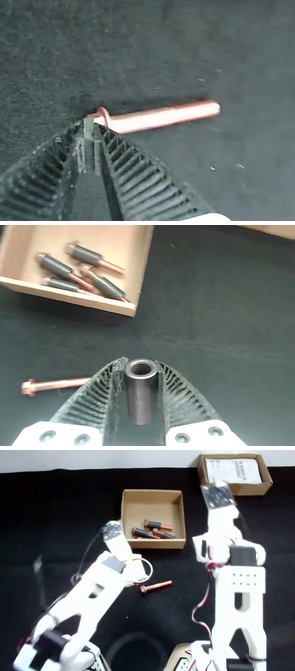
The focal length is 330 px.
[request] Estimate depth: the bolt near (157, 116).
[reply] 162mm
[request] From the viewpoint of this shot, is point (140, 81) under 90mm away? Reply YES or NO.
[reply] NO
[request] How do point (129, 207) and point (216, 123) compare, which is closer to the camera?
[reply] Point (129, 207)
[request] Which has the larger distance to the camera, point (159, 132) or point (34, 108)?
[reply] Point (159, 132)
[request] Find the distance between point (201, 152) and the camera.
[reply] 183mm
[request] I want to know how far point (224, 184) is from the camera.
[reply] 194mm
